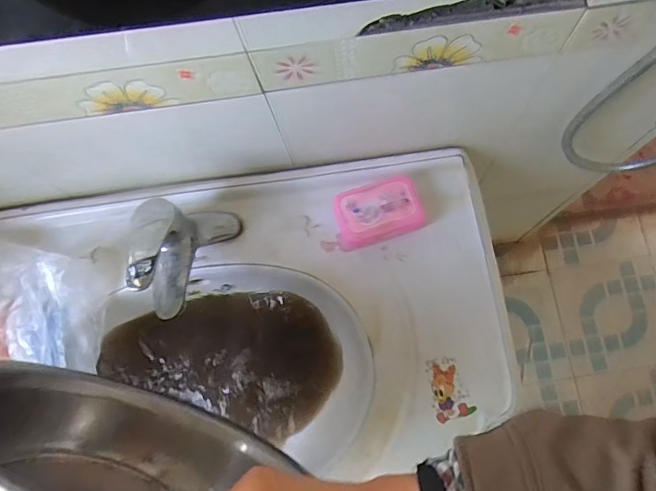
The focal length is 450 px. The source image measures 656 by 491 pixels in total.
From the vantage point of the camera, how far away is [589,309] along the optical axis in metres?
1.231

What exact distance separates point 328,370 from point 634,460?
428 mm

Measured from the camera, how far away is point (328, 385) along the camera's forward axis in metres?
0.637

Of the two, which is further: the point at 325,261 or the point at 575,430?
the point at 325,261

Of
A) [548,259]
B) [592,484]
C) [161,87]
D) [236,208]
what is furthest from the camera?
[548,259]

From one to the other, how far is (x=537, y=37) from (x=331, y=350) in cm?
46.3

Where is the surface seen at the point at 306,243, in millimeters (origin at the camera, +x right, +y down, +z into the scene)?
(-27, -3, 608)

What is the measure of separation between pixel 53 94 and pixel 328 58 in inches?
9.93

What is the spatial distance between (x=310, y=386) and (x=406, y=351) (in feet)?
0.515

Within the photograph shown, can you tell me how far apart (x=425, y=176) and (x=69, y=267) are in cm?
45.4

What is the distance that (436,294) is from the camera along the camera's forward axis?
0.571m

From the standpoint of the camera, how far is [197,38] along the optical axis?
0.388 m

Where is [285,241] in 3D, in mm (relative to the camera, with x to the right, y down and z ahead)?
(-55, -6, 606)

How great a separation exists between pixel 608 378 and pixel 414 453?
916 mm

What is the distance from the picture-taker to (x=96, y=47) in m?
0.404

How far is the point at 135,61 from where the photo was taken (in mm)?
411

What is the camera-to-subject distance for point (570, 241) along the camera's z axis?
126.9cm

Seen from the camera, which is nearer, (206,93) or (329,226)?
(206,93)

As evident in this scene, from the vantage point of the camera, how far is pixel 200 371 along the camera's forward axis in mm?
655

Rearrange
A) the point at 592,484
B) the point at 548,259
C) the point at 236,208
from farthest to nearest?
the point at 548,259 → the point at 236,208 → the point at 592,484

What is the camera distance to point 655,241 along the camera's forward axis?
1.251 m

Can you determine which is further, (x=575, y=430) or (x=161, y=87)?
(x=161, y=87)

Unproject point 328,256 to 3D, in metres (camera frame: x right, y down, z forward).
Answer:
(0.002, 0.014, 0.605)
